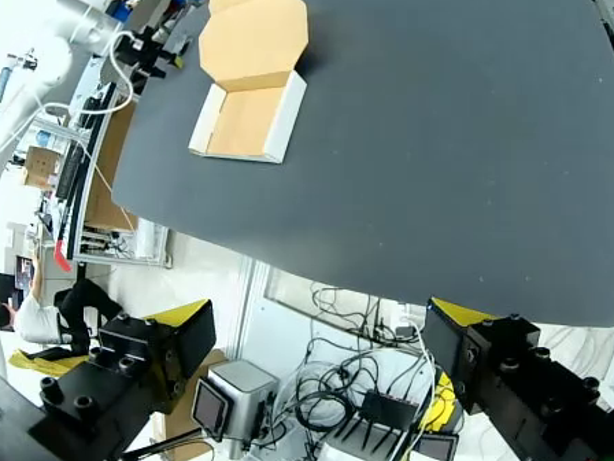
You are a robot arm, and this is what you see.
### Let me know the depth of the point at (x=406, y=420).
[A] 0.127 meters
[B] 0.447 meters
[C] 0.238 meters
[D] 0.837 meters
D

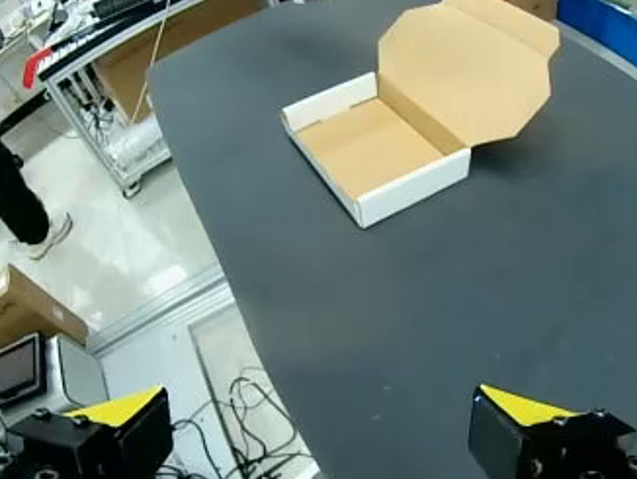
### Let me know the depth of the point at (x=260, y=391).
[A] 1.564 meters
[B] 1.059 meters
B

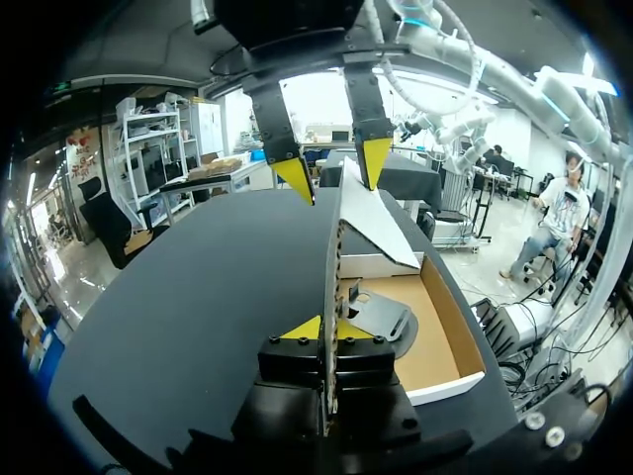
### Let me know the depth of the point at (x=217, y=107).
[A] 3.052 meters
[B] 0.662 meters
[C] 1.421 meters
A

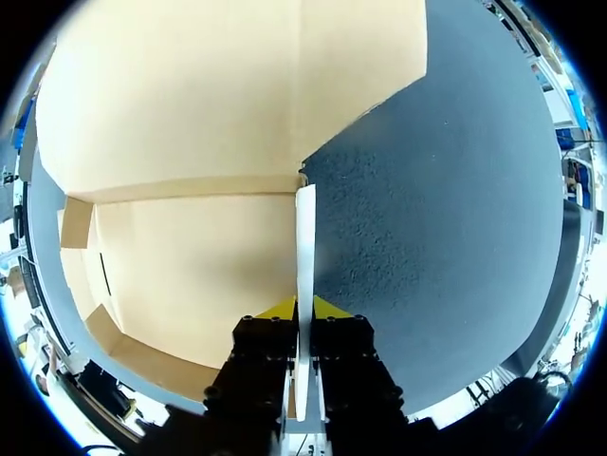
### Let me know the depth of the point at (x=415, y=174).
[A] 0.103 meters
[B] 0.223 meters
A

